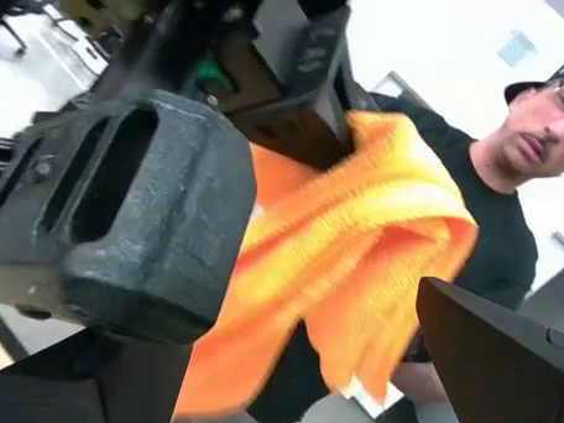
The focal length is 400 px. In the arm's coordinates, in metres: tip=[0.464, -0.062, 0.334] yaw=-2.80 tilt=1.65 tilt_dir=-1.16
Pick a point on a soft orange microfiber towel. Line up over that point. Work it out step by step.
Soft orange microfiber towel: at (364, 228)
Where the gripper would land: below the picture
Offset right in the picture ≈ 0.001 m
Offset up in the picture ≈ 0.018 m
Picture right, in the arm's axes = (cos(yaw), sin(yaw)) = (cos(-2.80), sin(-2.80)) = (-0.942, -0.335)
Picture up, in the arm's axes = (-sin(yaw), cos(yaw)) = (0.335, -0.942)
Move = offset right * picture right + offset up * picture up = 0.001 * (-0.942, -0.335) + 0.018 * (0.335, -0.942) = (0.005, -0.017) m
New position = tip + move = (0.464, -0.062) + (0.005, -0.017) = (0.469, -0.079) m
Distance to move = sqrt(0.005^2 + (-0.017)^2) = 0.018 m
Lined up already (within 0.02 m)? 0.018 < 0.02, so yes
